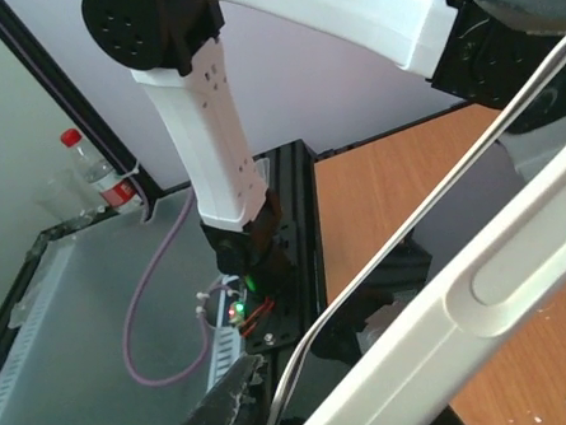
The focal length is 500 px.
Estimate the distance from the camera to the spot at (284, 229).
692 mm
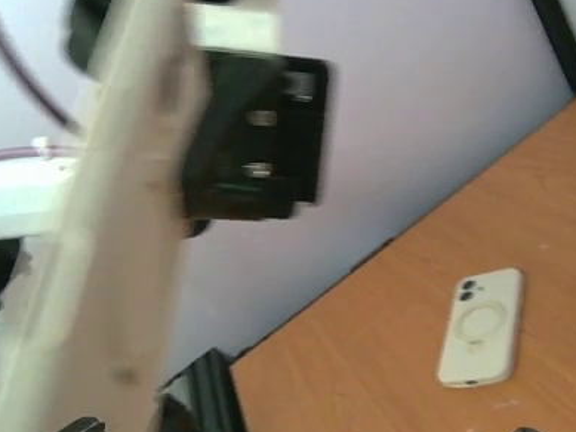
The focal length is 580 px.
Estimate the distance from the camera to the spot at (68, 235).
121 mm
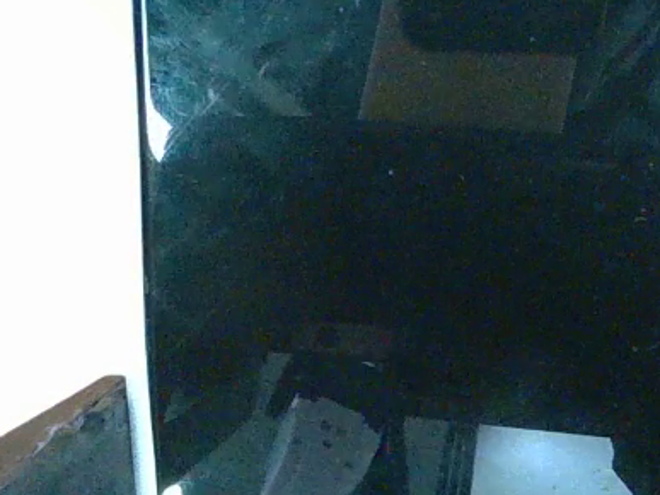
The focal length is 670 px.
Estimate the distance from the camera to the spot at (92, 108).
139 mm
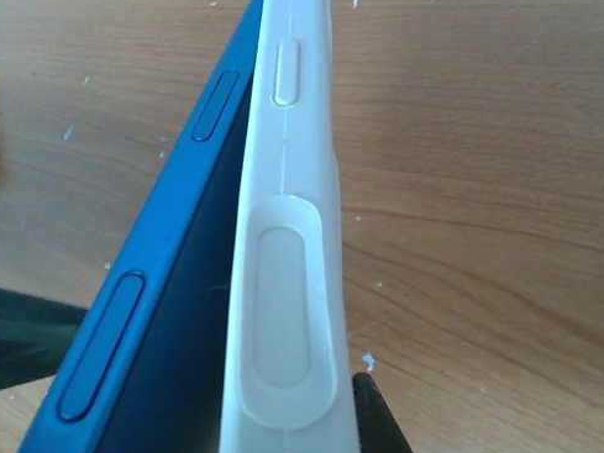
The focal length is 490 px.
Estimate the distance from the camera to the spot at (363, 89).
207 mm
